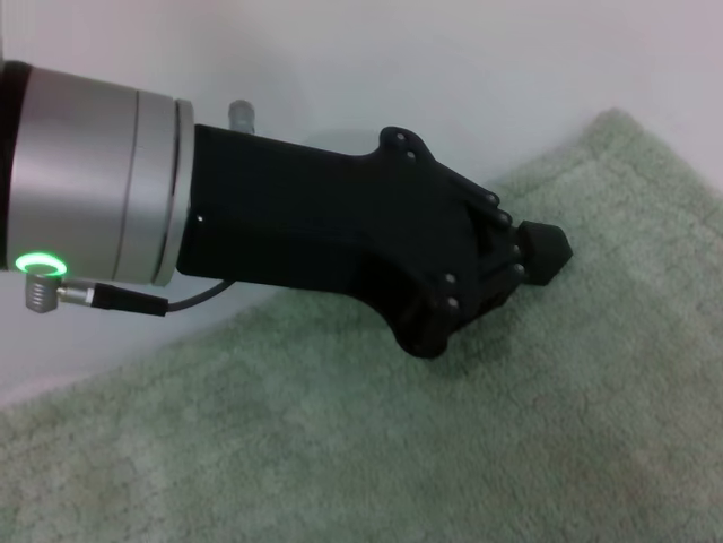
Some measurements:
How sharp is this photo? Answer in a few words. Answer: Slightly soft and blurry
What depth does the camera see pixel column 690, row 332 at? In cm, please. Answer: The camera depth at pixel column 690, row 332 is 24.4 centimetres.
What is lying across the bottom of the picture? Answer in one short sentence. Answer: It is a pale green towel.
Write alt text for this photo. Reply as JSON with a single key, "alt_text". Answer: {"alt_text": "A silver and black robot arm with a gripper reaching over a pale green towel on a white surface."}
